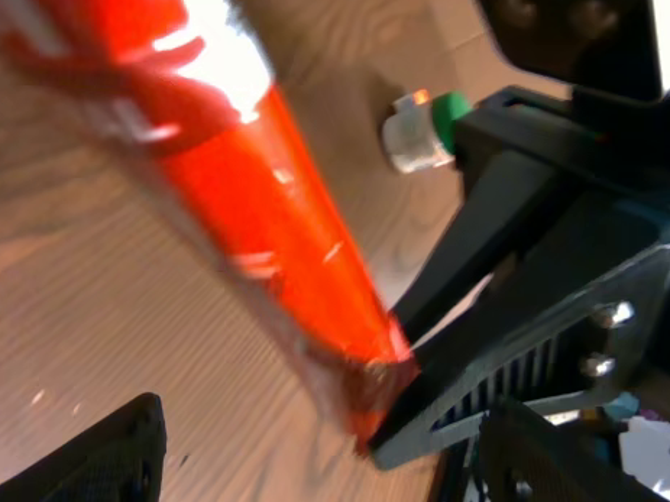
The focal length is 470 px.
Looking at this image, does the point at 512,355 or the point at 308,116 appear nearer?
the point at 512,355

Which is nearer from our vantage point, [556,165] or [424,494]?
[556,165]

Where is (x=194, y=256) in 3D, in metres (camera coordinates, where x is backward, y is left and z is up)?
(-0.285, 0.086, -0.004)

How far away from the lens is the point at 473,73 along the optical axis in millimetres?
926

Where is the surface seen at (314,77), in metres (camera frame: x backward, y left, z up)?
(-0.445, 0.020, 0.164)

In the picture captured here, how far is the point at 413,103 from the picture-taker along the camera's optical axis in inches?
22.54

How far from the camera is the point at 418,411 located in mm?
103

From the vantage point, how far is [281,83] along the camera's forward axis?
15.68 inches

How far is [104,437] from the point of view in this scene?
2.90 inches

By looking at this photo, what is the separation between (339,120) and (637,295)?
15.48 inches

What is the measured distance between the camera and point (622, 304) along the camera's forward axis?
104 millimetres

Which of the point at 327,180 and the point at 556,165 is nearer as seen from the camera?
the point at 556,165

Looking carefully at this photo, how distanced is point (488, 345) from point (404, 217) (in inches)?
17.54

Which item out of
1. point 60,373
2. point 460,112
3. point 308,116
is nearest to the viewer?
point 60,373

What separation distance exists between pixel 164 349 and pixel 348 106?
32.7 centimetres

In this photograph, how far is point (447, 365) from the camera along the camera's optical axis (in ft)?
0.339

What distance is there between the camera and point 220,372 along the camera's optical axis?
0.282 m

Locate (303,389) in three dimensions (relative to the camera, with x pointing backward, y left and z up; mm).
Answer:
(-338, 23, -100)

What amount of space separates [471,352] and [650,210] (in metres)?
0.049

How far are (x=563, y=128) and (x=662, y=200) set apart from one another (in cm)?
3.7

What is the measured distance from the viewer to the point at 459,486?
1.486 ft

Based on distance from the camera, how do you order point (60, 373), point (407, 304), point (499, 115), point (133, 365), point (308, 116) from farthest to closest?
point (308, 116), point (133, 365), point (60, 373), point (499, 115), point (407, 304)

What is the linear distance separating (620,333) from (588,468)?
0.187ft
